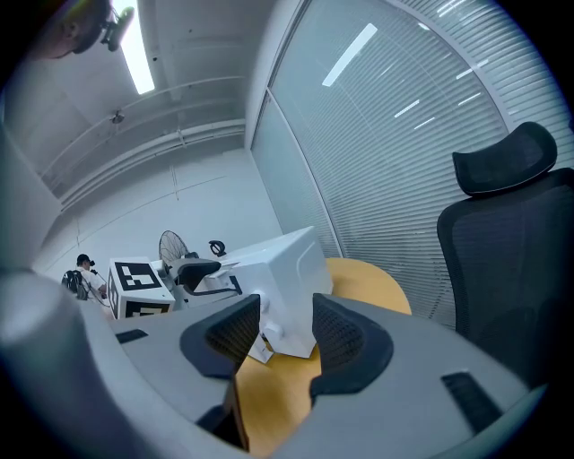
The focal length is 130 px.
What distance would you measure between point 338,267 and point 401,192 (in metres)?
0.480

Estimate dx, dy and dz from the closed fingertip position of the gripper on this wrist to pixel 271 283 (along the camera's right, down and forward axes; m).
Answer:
(-0.014, 0.044, 0.108)

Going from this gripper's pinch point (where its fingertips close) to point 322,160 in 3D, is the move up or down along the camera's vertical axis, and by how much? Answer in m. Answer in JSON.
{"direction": "up", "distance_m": 0.518}

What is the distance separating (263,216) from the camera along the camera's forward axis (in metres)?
2.136

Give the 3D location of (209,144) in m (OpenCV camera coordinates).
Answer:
(-1.354, -1.473, 2.075)

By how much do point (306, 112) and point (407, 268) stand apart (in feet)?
3.952

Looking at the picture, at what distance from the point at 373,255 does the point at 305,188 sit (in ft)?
2.481

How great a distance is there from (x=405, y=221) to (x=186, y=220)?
2447 mm

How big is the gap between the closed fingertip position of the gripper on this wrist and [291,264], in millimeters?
164

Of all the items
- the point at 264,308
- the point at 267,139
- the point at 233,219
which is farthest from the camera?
the point at 233,219

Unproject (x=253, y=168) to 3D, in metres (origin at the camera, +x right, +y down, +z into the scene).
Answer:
(-0.510, -0.948, 2.144)

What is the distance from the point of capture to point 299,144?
102.2 centimetres

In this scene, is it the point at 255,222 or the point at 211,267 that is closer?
the point at 211,267

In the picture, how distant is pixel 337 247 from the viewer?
1.042 metres

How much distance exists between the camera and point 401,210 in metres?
0.540

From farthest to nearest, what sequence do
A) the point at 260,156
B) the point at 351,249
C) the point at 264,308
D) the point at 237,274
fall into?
the point at 260,156
the point at 351,249
the point at 237,274
the point at 264,308

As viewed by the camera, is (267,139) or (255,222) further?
(255,222)

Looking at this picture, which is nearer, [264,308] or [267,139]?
[264,308]

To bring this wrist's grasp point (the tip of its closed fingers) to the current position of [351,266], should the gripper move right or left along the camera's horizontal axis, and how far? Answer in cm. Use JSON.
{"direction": "right", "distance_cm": 32.6}

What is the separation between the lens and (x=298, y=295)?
0.822 feet

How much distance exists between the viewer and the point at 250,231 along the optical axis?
6.783 feet

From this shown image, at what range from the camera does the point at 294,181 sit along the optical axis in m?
1.275

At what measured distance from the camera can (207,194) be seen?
197.0cm

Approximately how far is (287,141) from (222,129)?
1.395 meters

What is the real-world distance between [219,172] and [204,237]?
1088 millimetres

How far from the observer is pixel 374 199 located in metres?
0.659

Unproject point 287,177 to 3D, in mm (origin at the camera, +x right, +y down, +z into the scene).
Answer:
(37, -497, 1369)
